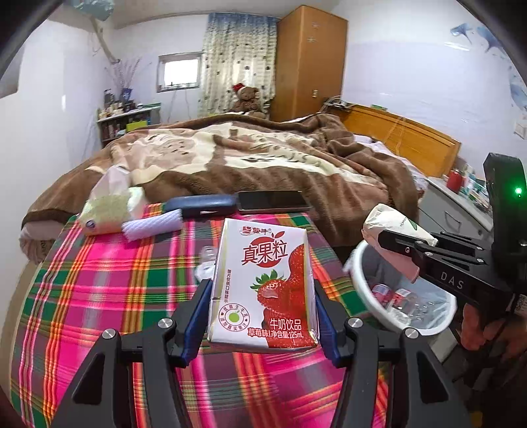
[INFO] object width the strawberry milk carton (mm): 49
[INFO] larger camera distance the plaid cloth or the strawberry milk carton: plaid cloth
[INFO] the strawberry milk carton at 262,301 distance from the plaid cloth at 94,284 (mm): 299
